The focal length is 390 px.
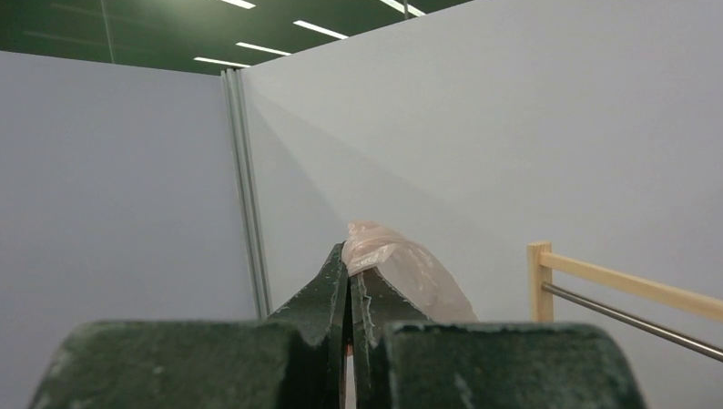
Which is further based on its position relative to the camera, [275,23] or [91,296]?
[275,23]

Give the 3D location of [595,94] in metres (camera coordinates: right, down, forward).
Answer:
(0.300, -0.142, 0.510)

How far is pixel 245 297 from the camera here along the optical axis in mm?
926

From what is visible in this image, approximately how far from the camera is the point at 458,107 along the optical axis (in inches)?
23.96

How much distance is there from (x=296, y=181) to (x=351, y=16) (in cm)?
243.9

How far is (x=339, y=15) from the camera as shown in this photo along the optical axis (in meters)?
2.84

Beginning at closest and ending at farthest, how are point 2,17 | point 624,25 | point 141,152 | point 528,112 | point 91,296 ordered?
point 624,25, point 528,112, point 91,296, point 141,152, point 2,17

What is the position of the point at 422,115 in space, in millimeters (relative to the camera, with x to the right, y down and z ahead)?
(98, -145, 643)

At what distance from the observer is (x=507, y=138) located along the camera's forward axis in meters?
0.58

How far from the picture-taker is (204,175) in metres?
0.83

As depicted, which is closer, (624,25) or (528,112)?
(624,25)

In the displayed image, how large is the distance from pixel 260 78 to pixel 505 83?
49.1cm

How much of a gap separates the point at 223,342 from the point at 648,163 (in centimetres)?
59.7

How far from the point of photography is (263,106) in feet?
2.71

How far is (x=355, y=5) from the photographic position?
2.82 metres

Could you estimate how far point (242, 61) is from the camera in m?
3.04

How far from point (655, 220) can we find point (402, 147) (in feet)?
1.21

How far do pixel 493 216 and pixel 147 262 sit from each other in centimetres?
63.1

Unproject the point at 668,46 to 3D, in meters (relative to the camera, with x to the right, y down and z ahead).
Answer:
(0.357, -0.183, 0.461)

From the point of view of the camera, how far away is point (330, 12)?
110.93 inches

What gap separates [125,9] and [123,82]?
213.9 centimetres

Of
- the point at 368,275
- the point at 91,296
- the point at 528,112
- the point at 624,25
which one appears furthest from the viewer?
the point at 91,296

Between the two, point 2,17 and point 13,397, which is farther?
point 2,17
